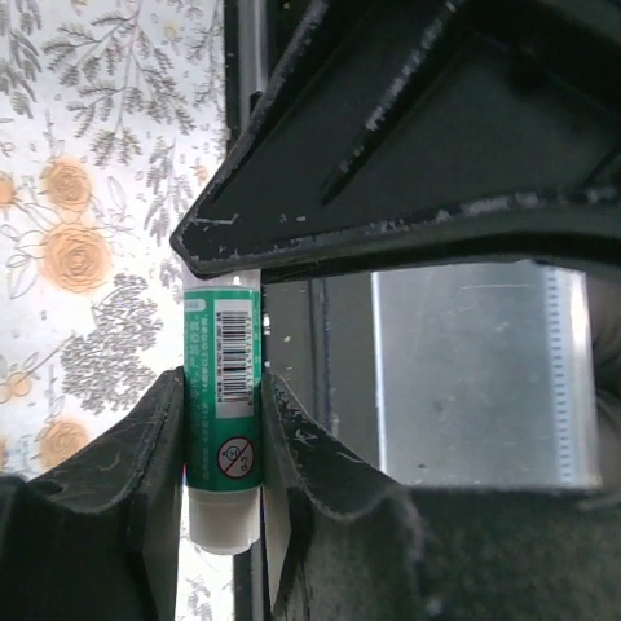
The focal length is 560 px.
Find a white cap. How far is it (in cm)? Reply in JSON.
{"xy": [224, 511], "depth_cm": 13.0}
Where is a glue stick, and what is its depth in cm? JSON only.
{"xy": [220, 298], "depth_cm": 13.2}
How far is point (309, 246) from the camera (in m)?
0.12
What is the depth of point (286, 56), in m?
0.12
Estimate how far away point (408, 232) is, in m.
0.11
